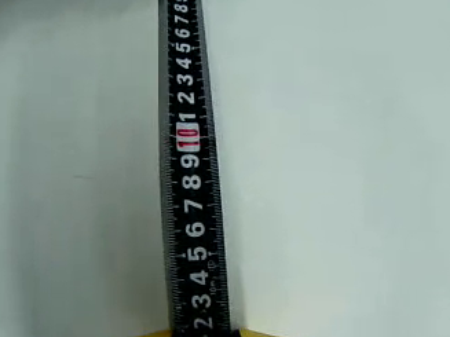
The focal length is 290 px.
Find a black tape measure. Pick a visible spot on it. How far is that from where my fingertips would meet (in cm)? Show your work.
Where the fingertips would meet: pixel (217, 327), depth ≈ 12.5 cm
Black tape measure: pixel (191, 183), depth ≈ 11.5 cm
Ahead = object depth - fingertip depth = 11.5 - 12.5 = -1.0 cm
Right of the fingertips ≈ -1.1 cm
Down from the fingertips ≈ -6.6 cm
Straight-line distance = √(ahead² + right² + down²) = √((-1.0)² + (-1.1)² + (-6.6)²) = 6.8 cm
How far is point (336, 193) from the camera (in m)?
0.133
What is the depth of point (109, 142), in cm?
13.8
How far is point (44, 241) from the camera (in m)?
0.133
